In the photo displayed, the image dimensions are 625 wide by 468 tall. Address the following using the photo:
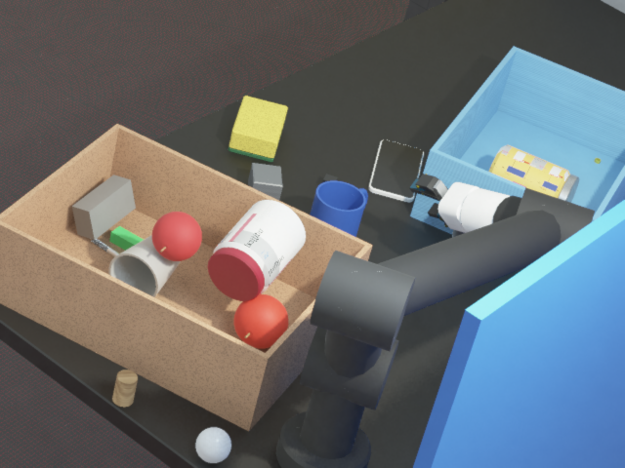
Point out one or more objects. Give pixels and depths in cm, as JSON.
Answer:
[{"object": "block", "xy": [104, 207], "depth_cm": 256.5}, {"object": "cylinder", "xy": [125, 388], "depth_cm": 231.5}]

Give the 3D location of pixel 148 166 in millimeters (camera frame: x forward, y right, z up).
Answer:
(2611, -225, 94)

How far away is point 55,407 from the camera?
360.0cm

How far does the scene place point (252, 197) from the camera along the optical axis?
2.554m

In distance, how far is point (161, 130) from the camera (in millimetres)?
4427

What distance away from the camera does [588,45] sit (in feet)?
10.938

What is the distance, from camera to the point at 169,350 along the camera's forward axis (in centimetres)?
234.4

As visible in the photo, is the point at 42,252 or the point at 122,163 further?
the point at 122,163

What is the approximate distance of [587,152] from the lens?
3.039 m

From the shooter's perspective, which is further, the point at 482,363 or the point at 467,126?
the point at 467,126

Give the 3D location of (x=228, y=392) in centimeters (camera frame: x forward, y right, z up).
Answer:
(233.2, -10.4, -19.5)

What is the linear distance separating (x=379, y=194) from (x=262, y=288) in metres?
0.452

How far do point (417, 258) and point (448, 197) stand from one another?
1.315ft

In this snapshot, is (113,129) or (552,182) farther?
(552,182)

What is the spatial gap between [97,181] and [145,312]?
344mm

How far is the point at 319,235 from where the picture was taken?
2.532 metres

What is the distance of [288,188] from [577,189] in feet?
1.556

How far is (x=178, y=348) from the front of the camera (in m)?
2.336
